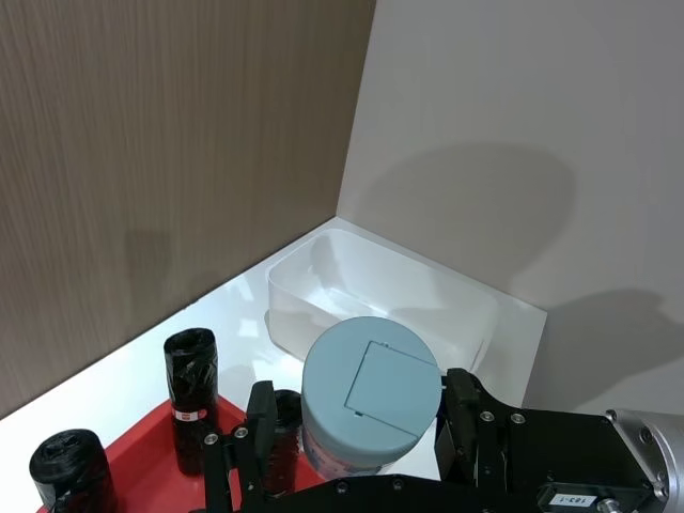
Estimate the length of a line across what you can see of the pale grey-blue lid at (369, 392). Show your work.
Physical size ≈ 5.5 cm
Endpoints: (302, 392), (440, 392)
Size in the image = 440 − 302 = 138 px
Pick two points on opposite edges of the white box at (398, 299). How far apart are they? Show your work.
Physical size ≈ 33.4 cm
Endpoints: (269, 290), (498, 307)
Size in the image = √((498 − 269)² + (307 − 290)²) = 230 px
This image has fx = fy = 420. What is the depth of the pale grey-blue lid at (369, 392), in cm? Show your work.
Depth = focal length × physical size ÷ size in the image = 420 × 5.5 ÷ 138 = 16.7 cm
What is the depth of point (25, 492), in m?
0.412
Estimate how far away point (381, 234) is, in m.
0.941
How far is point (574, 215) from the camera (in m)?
0.714
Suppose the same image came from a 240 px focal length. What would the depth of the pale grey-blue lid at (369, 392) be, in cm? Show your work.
Depth = focal length × physical size ÷ size in the image = 240 × 5.5 ÷ 138 = 9.6 cm
